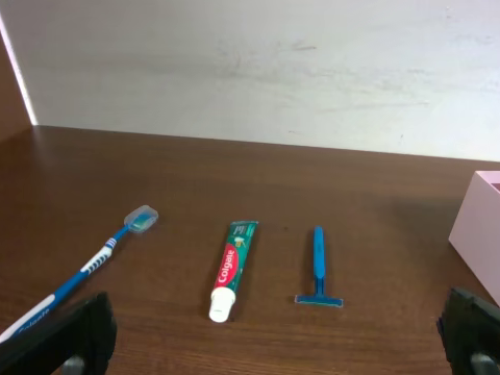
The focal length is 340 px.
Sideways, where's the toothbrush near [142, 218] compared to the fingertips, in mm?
Left 161 mm
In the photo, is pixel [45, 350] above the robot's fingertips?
Nope
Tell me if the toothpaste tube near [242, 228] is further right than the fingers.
Nope
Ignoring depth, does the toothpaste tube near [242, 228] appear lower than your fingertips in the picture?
Nope
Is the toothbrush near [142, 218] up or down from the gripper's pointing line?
Down
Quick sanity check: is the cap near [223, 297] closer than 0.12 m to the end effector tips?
Nope
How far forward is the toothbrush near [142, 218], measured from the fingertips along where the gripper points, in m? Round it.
0.26 m
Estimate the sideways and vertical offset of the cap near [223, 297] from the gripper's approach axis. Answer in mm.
Left 49 mm / down 136 mm
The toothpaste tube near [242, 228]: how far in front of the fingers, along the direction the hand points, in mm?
250 mm
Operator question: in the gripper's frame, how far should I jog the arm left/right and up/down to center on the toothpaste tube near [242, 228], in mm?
Left 44 mm / down 135 mm
